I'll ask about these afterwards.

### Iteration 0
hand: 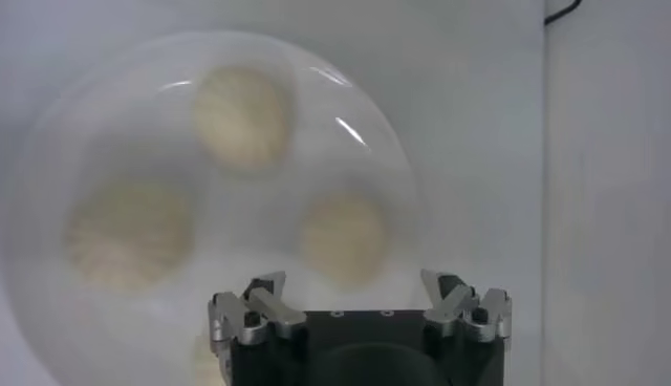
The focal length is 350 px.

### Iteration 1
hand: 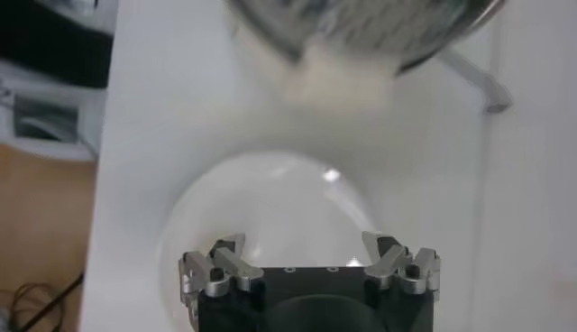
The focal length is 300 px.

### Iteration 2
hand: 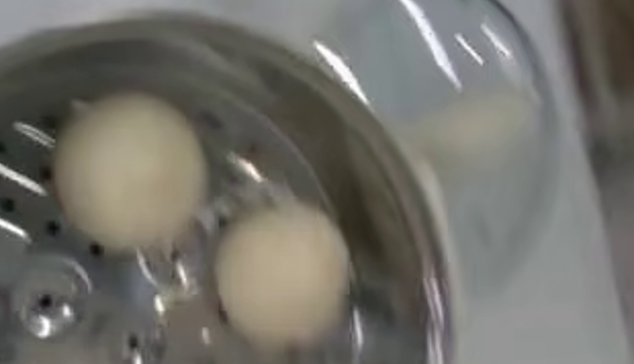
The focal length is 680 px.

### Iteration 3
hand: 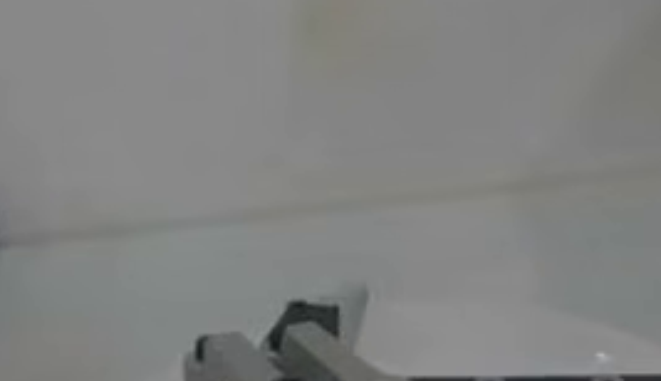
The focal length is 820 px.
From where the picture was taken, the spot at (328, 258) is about 53 centimetres away.
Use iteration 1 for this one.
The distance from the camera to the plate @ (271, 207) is 43 centimetres.
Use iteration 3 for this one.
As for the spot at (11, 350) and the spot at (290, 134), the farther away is the spot at (290, 134).
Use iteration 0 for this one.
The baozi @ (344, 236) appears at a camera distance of 31 centimetres.
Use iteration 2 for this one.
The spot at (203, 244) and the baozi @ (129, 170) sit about 8 centimetres from each other.
